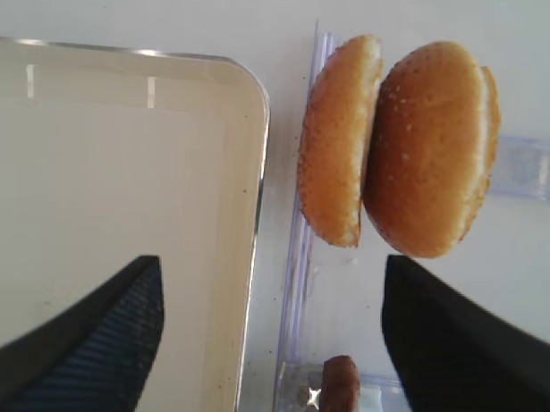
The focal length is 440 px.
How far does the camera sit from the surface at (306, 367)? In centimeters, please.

Measured from the camera, the surface at (306, 367) is 27.0 centimeters away.

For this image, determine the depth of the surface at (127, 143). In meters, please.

The distance between the lens and the surface at (127, 143) is 0.262 meters.

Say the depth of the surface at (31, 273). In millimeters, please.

The z-distance from the camera to the surface at (31, 273) is 274 millimeters.

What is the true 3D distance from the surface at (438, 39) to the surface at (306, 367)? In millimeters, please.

The vector from the surface at (438, 39) to the surface at (306, 367) has a length of 205 millimeters.

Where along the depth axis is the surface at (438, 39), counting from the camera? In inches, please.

Seen from the camera, the surface at (438, 39) lies at a depth of 9.5 inches.

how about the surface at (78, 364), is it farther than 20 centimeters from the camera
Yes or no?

No

